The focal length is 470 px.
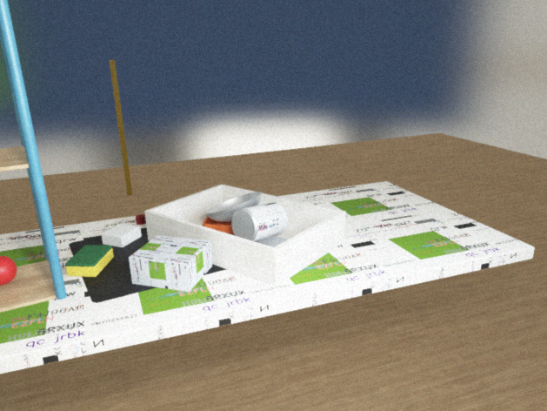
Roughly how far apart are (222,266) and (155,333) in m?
0.233

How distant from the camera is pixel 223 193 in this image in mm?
1274

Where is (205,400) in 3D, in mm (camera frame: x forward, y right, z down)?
(1827, -268, 770)

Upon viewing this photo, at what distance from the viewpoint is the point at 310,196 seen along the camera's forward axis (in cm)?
141.3

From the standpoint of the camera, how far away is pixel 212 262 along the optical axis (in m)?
0.989

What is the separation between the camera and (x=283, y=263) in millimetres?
902

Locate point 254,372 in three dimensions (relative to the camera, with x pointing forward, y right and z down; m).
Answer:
(1.990, -0.083, 0.711)

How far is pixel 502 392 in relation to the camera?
1.870 meters

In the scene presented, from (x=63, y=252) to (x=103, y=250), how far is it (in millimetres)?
130

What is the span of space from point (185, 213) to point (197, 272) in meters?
0.302

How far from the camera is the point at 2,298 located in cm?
85.1

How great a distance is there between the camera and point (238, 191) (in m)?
1.237

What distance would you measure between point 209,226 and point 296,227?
21.1cm

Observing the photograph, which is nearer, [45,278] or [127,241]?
[45,278]

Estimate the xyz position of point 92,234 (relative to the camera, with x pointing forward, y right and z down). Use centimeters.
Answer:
(115.5, -44.9, 7.2)

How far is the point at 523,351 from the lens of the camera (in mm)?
2116

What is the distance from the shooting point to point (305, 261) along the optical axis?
966 mm

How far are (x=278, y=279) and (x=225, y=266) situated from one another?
0.424ft

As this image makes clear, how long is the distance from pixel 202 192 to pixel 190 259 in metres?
0.362
